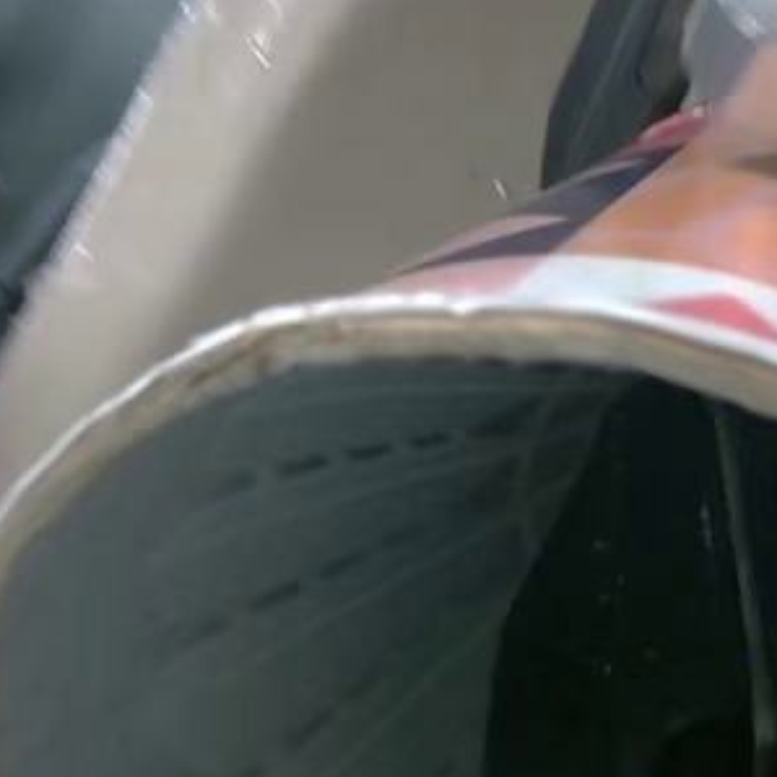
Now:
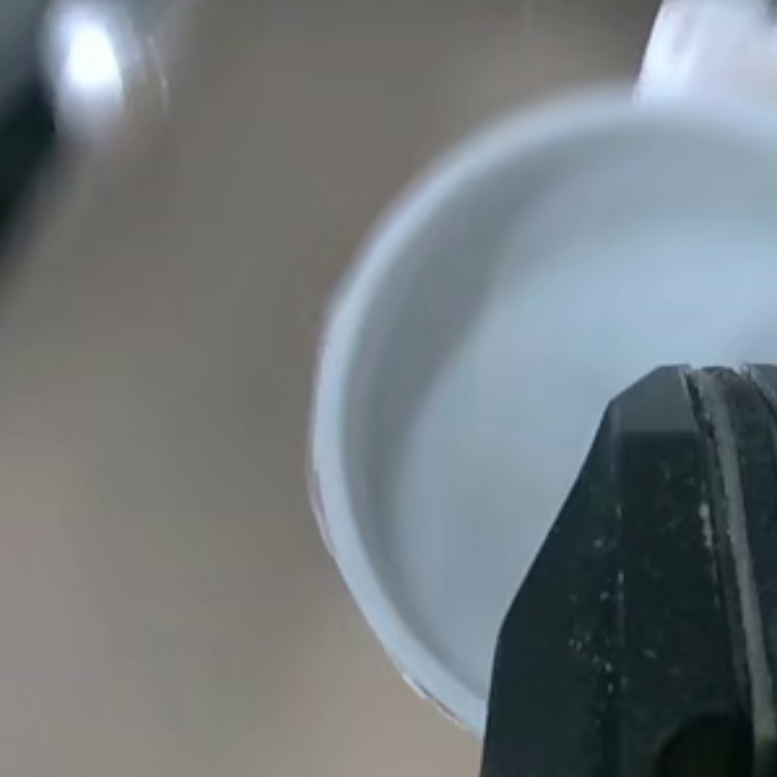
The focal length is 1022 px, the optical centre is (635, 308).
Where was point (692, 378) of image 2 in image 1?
moved
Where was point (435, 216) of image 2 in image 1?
moved
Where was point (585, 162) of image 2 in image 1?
moved
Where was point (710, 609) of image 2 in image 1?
on the gripper
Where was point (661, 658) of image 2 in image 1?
on the gripper
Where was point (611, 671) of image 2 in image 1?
on the gripper
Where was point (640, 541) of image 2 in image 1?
on the gripper
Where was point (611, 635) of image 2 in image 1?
on the gripper
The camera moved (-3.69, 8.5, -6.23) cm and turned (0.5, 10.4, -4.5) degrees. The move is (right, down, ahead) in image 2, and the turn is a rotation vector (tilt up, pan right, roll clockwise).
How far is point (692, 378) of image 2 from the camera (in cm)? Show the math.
Match in image 1: it moved, so can't triangulate
Depth by eye ≈ 8.3 cm
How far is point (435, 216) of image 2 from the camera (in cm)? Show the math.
Match in image 1: it moved, so can't triangulate
Depth by eye ≈ 10.5 cm
